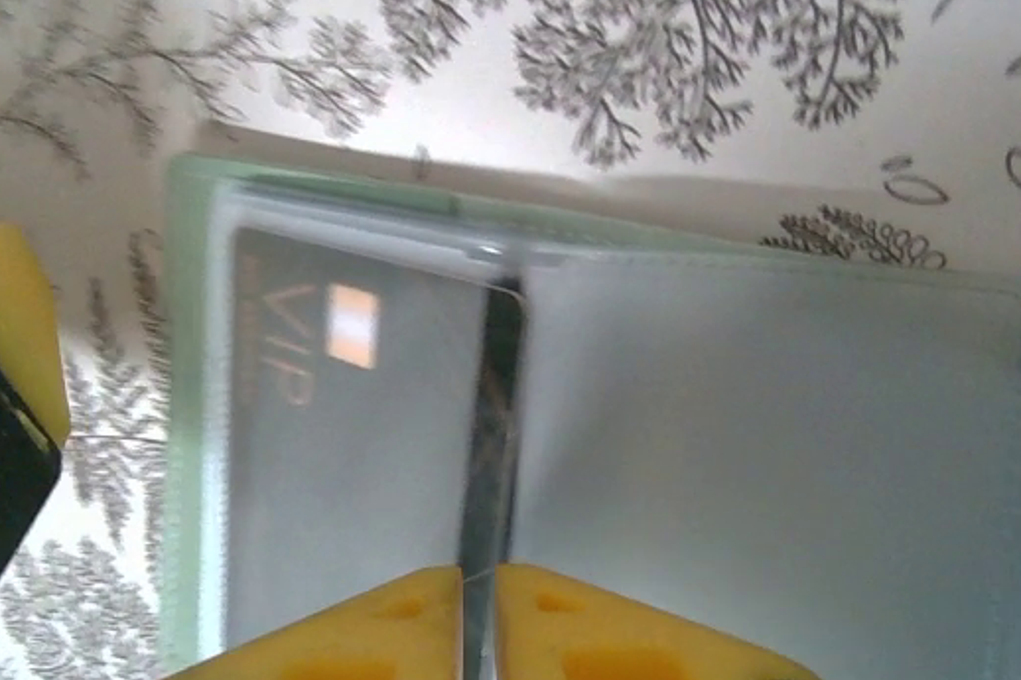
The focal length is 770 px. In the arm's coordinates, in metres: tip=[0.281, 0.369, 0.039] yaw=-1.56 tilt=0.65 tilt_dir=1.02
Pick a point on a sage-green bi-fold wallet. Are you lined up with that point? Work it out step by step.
Sage-green bi-fold wallet: pixel (820, 456)
Where the gripper would land if lowered vertically: (558, 538)
Gap right in the image ≈ 0.034 m
Gap up in the image ≈ 0.018 m
Image right, in the arm's axes = (cos(yaw), sin(yaw)) = (cos(-1.56), sin(-1.56)) = (0.011, -1.000)
Image up, in the arm's axes = (-sin(yaw), cos(yaw)) = (1.000, 0.011)
Move = gap right × image right + gap up × image up = 0.034 × (0.011, -1.000) + 0.018 × (1.000, 0.011) = (0.018, -0.034) m
New position = tip + move = (0.281, 0.369) + (0.018, -0.034) = (0.299, 0.335) m
Distance to move = √(0.018² + (-0.034)²) = 0.038 m
Lined up (within 0.02 m)? 0.038 ≥ 0.02, so no
